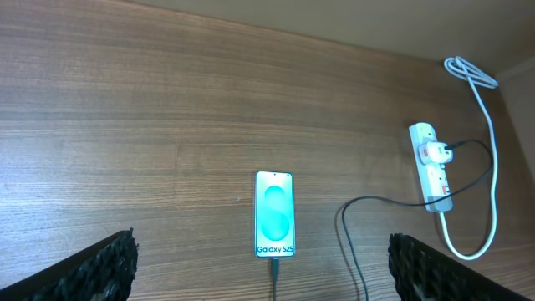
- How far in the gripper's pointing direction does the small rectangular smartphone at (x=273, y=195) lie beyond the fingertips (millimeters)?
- 329 mm
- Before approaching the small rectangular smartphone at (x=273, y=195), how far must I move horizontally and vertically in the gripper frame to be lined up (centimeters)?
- right by 1.0 cm, down by 21.0 cm
